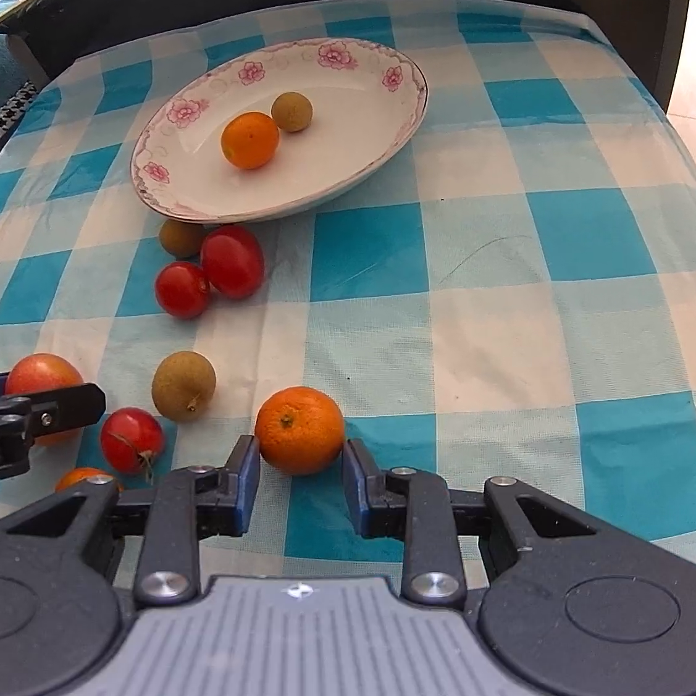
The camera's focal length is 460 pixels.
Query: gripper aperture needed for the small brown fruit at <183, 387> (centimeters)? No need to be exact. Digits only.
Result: 3
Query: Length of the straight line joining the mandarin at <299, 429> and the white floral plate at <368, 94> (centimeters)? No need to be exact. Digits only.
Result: 23
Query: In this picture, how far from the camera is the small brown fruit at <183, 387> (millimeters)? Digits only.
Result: 184
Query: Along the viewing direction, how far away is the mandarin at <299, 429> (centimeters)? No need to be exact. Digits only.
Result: 14
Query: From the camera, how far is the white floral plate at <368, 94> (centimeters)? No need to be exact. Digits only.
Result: 26
